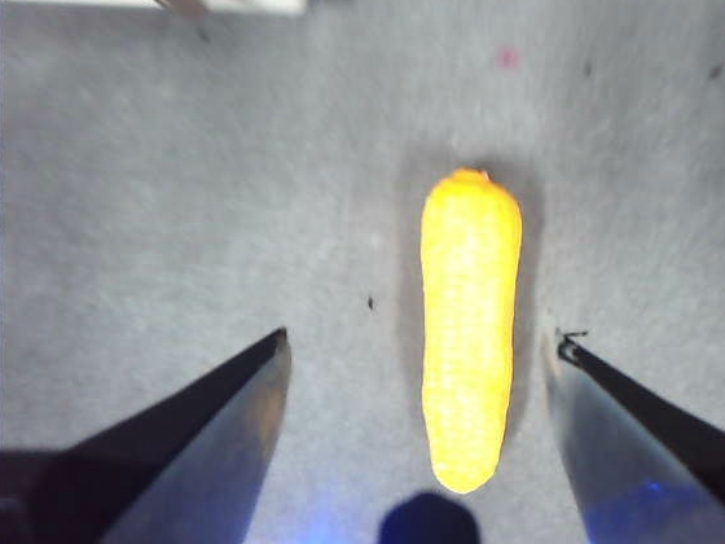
**Question:** What is the depth gap between the gripper fingertips and the corn, along the approach direction only (centimeters)? Leave out the unit.
**Answer:** 9.4

**Question:** Q: lateral offset of the corn from the end effector's fingertips. In centimeters, please. Leave out the unit. Count left as positive.
**Answer:** -2.1

